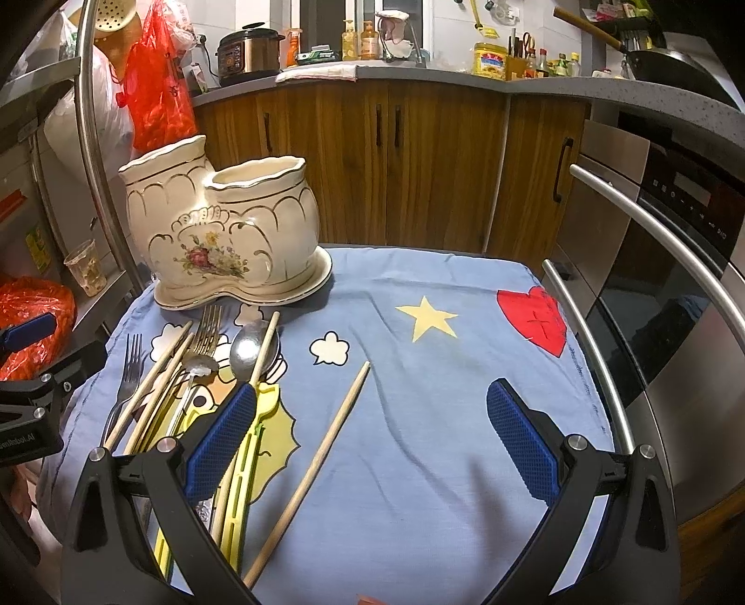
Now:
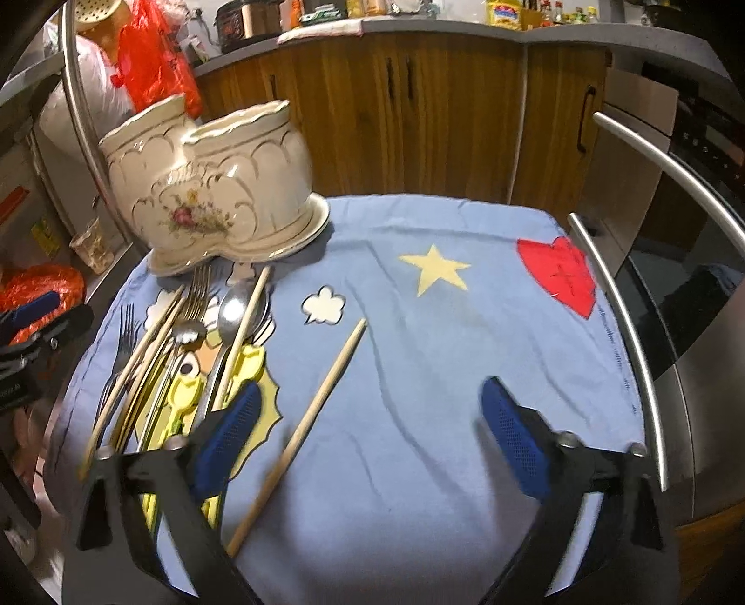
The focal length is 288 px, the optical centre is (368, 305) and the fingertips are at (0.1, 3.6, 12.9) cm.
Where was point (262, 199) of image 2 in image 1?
[279, 250]
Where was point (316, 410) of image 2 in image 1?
[331, 439]
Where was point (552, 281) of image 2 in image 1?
[528, 326]
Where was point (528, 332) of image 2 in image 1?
[510, 371]
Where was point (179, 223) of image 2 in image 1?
[194, 262]
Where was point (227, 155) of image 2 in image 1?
[252, 206]
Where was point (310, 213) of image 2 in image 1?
[316, 264]
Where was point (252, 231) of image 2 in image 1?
[265, 278]
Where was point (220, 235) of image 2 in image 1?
[232, 277]
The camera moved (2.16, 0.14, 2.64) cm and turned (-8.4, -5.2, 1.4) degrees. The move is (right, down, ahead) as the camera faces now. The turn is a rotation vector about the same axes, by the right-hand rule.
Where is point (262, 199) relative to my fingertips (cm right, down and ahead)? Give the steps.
Match in image 1: (279, 250)
Lens distortion: too large to triangulate
Depth: about 16.7 cm
Right of the camera: about -6.8 cm
Down from the camera: about -6.8 cm
From the fingertips = (right, down, depth) - fingertips = (-6.8, -6.8, 16.7) - (0.1, 3.6, 12.9) = (-6.9, -10.4, 3.8) cm
Is that point where the fingertips would close? no
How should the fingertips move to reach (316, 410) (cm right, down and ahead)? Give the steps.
Match in image 1: (331, 439)
Lens distortion: small
Without the rotation = (331, 439) rotated by (8.4, 5.2, -1.4) degrees = (361, 390)
Disparity in x = 361 - 316 = 45 px
Pixels from centre = 361 - 368 = -7 px
Depth = (focal length * move right - pixels from centre * move ahead) / disparity = (288 * 2.16 - (-7) * 2.64) / 45 = (622.08 - (-18.48)) / 45 = 640.56 / 45 = 14.2 cm
Right of the camera: about -2.7 cm
Down from the camera: about 5.5 cm
From the fingertips = (right, down, depth) - fingertips = (-2.7, 5.5, 14.2) - (0.1, 3.6, 12.9) = (-2.8, 1.9, 1.3) cm
Is that point where the fingertips would close? no
